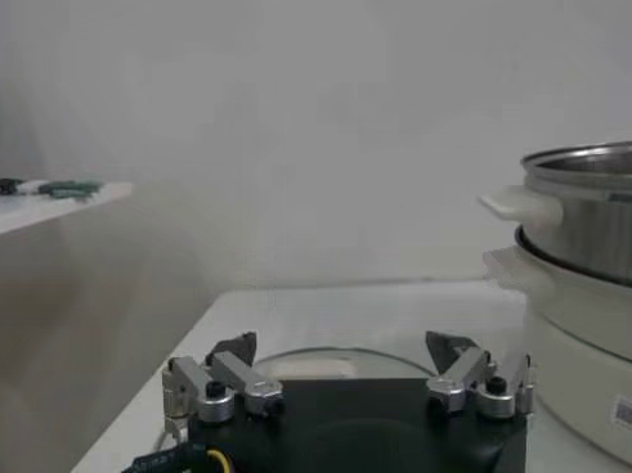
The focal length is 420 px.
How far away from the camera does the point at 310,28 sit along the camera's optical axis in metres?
0.628

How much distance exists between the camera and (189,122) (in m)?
0.691

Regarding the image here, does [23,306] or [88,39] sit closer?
[88,39]

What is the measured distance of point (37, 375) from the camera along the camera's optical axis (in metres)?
0.865

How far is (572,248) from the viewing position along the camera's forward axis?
12.21 inches

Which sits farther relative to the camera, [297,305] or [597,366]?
[297,305]

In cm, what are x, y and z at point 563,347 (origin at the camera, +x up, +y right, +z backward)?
(-9.0, 20.0, -33.6)

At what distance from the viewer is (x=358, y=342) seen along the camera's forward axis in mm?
529

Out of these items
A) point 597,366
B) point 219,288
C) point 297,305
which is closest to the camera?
point 597,366

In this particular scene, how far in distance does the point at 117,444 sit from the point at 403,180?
1.676 ft

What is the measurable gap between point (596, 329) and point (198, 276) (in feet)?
2.023

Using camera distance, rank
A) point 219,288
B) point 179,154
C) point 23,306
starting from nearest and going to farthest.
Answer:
1. point 179,154
2. point 219,288
3. point 23,306

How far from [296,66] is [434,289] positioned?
408 millimetres

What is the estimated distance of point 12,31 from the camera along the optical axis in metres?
0.690

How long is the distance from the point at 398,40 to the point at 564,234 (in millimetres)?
419

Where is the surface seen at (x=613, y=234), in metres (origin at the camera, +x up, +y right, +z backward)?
(0.001, 0.198, -0.277)

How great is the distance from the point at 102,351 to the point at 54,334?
10.2 cm

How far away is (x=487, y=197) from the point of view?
0.369 meters

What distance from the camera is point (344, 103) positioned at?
650 millimetres

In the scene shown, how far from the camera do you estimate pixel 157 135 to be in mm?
703

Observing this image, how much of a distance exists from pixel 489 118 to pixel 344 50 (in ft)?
0.786

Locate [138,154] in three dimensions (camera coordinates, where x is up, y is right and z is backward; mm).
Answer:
(138, -300, -716)

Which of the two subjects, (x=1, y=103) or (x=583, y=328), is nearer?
(x=583, y=328)
